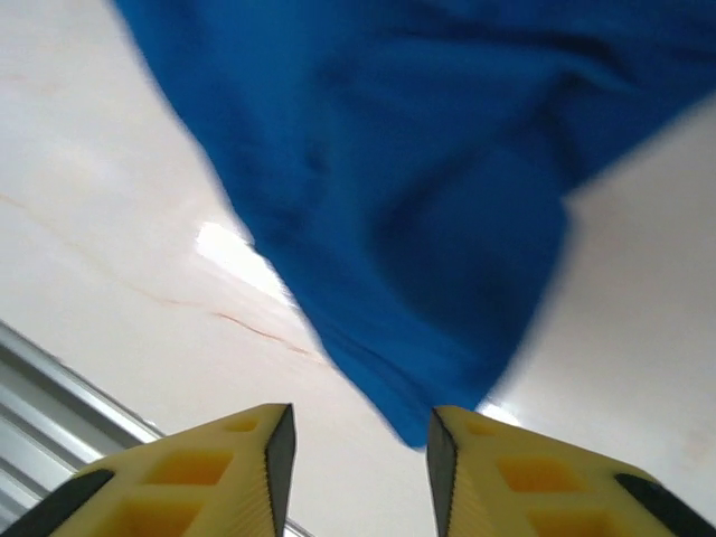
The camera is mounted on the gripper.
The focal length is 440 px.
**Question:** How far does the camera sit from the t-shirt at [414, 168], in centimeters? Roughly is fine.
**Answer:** 13 centimeters

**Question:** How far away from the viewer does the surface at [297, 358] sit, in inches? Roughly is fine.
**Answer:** 6 inches

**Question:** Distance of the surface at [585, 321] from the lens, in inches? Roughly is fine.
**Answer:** 5 inches

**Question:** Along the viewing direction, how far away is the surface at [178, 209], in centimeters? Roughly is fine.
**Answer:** 16 centimeters

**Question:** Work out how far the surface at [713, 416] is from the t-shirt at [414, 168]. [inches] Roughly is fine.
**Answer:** 5 inches

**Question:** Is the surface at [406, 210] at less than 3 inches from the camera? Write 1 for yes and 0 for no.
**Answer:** 0

